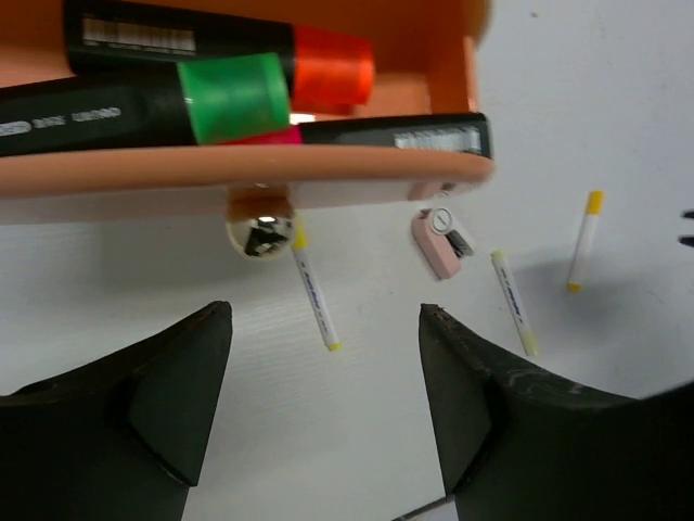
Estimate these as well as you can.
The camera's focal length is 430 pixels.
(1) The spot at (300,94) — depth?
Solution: Somewhere near 16.2 centimeters.
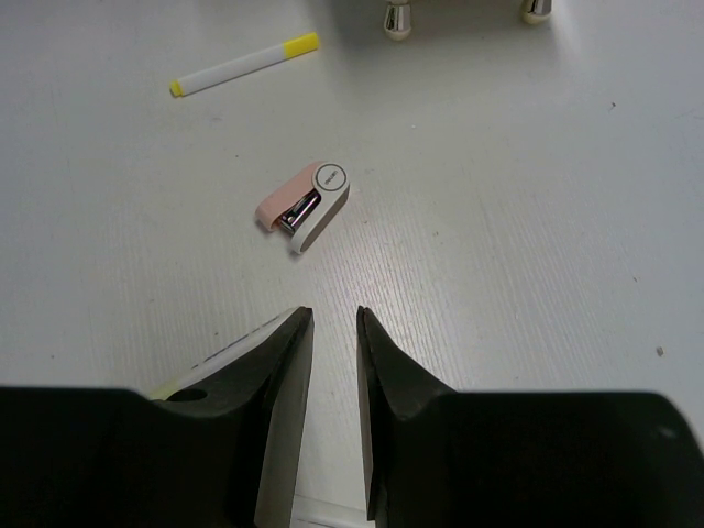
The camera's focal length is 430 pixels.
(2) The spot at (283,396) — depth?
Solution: Somewhere near 10.1 centimeters.
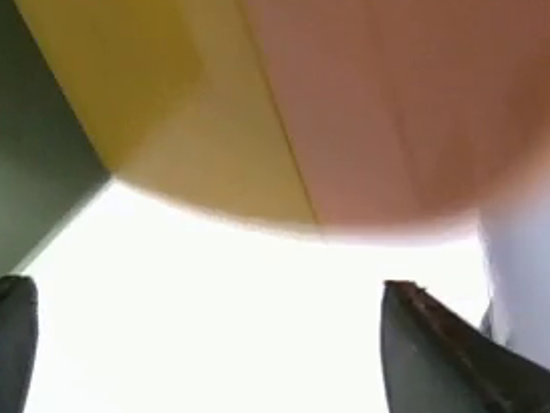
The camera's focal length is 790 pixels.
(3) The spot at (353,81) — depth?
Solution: Somewhere near 16.4 centimeters.
